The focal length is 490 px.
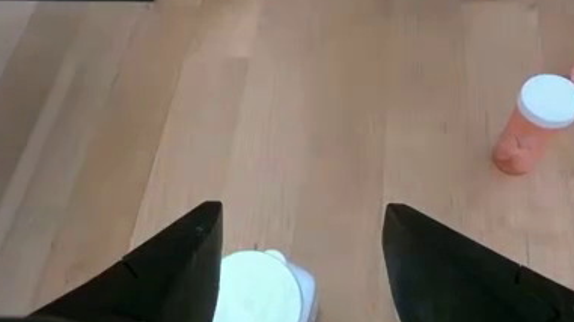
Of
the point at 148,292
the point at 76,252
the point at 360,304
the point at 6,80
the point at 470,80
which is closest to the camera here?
the point at 148,292

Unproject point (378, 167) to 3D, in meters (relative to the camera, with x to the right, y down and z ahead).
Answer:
(0.055, 0.004, 0.299)

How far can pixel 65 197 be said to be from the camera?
30.6 centimetres

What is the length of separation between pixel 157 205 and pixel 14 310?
100mm

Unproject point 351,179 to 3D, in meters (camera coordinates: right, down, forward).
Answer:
(0.038, 0.011, 0.297)

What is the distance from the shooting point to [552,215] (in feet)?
0.901

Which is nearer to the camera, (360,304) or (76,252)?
(360,304)

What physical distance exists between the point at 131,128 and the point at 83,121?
0.038m

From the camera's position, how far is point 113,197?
0.996ft

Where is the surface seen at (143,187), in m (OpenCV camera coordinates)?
(-0.091, 0.017, 0.306)

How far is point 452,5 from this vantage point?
36.2cm

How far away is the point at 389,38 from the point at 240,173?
0.148 meters

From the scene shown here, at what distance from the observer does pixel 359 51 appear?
13.67 inches

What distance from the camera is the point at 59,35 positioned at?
0.384m

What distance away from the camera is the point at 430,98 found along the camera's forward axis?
1.054 ft

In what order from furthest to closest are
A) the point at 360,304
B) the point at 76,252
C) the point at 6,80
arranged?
the point at 6,80, the point at 76,252, the point at 360,304

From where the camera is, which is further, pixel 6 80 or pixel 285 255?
pixel 6 80

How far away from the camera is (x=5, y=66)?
1.213 ft

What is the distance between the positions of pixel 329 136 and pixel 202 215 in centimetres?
22.4

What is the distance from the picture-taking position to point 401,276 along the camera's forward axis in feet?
0.318

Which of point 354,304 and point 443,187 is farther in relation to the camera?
point 443,187

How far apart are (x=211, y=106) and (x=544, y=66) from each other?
0.222 m

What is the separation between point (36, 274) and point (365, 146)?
21.3 centimetres
